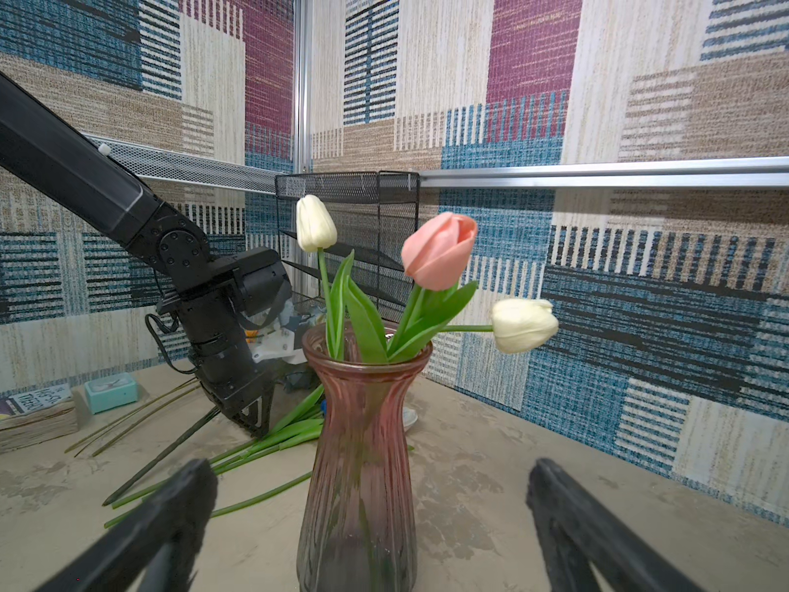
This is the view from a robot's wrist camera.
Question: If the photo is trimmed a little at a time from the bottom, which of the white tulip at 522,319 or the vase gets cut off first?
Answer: the vase

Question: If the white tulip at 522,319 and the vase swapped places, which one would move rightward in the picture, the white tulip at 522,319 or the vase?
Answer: the vase

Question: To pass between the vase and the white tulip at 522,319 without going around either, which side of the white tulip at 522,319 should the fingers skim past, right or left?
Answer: left

